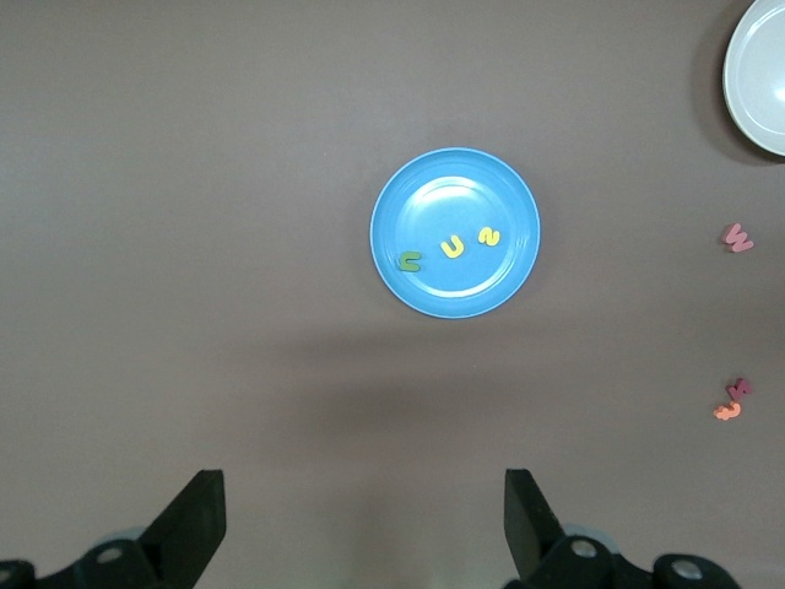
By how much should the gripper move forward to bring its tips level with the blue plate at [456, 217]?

~414 millimeters

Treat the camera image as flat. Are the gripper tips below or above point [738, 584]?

above

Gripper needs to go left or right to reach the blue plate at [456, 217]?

right

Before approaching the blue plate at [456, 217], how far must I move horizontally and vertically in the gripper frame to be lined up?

right: 81 millimeters / up: 124 millimeters

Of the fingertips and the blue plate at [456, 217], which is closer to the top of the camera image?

the blue plate at [456, 217]

